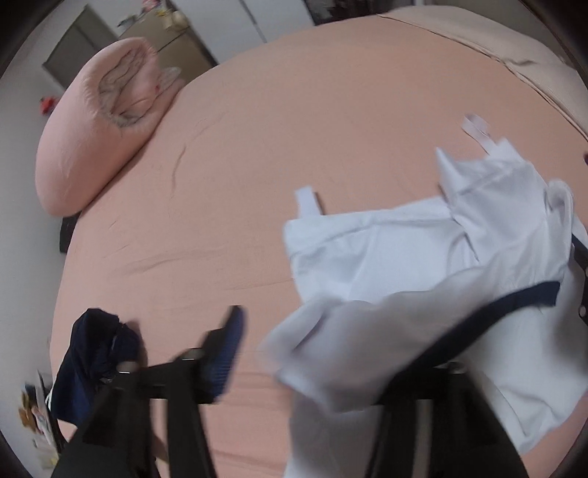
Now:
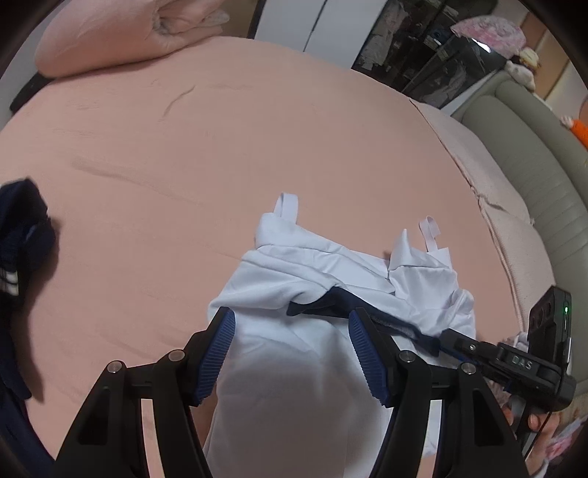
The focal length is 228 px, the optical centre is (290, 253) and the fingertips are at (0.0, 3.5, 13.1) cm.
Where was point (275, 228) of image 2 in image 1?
[299, 233]
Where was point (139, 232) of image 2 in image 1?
[193, 301]
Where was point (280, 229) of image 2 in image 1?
[304, 232]
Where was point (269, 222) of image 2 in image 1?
[290, 231]
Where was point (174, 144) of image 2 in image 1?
[190, 207]
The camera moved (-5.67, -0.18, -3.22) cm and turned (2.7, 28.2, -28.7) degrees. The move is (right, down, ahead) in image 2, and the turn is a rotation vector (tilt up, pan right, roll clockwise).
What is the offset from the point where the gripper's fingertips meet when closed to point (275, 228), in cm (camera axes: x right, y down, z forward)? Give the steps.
Match in image 1: (299, 233)
Lens distortion: small
Corrected for the turn = (299, 233) rotated by (-2.7, -28.2, 28.7) degrees = (192, 220)
Disparity in x = 192 - 275 = -83 px
Pixels from centre = 192 - 290 = -98 px
Depth = (focal length * move right - pixels from centre * move ahead) / disparity = (228 * (-5.67) - (-98) * (-3.22)) / (-83) = (-1292.76 - 315.56) / (-83) = -1608.32 / (-83) = 19.4 cm
Right of the camera = (x - centre x) * depth / focal length = (275 - 290) * 19.4 / 228 = -1.3 cm
Down from the camera = (y - centre y) * depth / focal length = (228 - 253) * 19.4 / 228 = -2.1 cm
Offset = (right, down, depth) - fingertips = (-1.3, -2.1, 19.4) - (0.0, 3.5, 13.1) = (-1.3, -5.6, 6.3) cm
Would the fingertips close on that exact spot? no
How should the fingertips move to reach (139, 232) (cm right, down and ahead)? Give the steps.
Match in image 1: (193, 301)
Lens distortion: too large to triangulate
Depth by eye ~ 16.4 cm
Right of the camera ~ -13.0 cm
Down from the camera ~ -1.8 cm
Offset = (right, down, depth) - fingertips = (-13.0, -1.8, 16.4) - (0.0, 3.5, 13.1) = (-13.0, -5.3, 3.3) cm
Would the fingertips close on that exact spot? no
